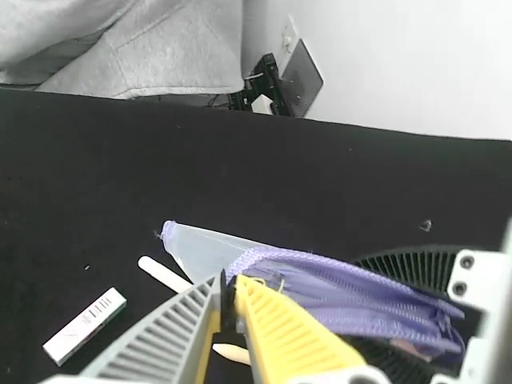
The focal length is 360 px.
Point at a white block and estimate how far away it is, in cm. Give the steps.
Location: (83, 326)
Endpoints: (76, 316), (94, 334)
Size in the image = sqrt((94 - 76)**2 + (334 - 316)**2) = 25 px
True size ~ 1.9 cm
Distance = focal length * true size / size in the image = 360 * 1.9 / 25 = 27.4 cm
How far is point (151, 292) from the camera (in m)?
0.308
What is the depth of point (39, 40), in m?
0.458
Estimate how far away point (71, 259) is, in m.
0.303
